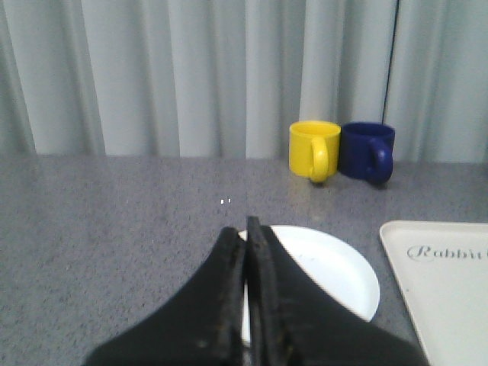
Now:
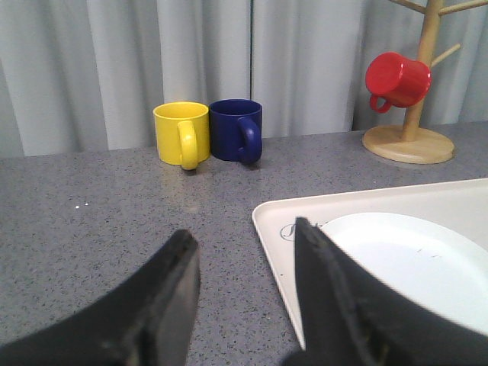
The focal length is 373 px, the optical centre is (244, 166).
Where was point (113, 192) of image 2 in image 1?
[250, 194]
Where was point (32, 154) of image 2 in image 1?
[186, 155]
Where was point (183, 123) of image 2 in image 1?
[316, 140]
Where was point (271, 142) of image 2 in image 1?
[401, 165]
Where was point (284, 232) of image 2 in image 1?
[411, 252]
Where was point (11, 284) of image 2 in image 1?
[174, 253]
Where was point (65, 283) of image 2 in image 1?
hidden
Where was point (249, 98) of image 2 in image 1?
[382, 120]
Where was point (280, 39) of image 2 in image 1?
[422, 65]
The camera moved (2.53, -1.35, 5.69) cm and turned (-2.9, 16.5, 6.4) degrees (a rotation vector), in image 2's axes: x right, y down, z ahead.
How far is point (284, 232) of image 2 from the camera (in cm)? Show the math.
Match in image 1: (411, 252)
Lens distortion: small
Corrected for the turn = (411, 252) rotated by (2.9, -16.5, -6.4) degrees = (300, 214)
Disparity in y = 214 - 232 = -18 px
Pixels from centre = 214 - 166 = 48 px
Depth = (focal length * move down - pixels from centre * move ahead) / disparity = (373 * (-1.35) - 48 * 5.69) / (-18) = (-503.55 - 273.12) / (-18) = -776.67 / (-18) = 43.1 cm
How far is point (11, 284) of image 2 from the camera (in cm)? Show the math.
Match in image 1: (174, 253)
Lens distortion: small
Corrected for the turn = (174, 253) rotated by (2.9, -16.5, -6.4) degrees = (65, 255)
Disparity in x = 65 - 11 = 54 px
Pixels from centre = 65 - 244 = -179 px
Depth = (focal length * move right - pixels from centre * move ahead) / disparity = (373 * 2.53 - (-179) * 5.69) / 54 = (943.69 - (-1018.51)) / 54 = 1962.2 / 54 = 36.3 cm
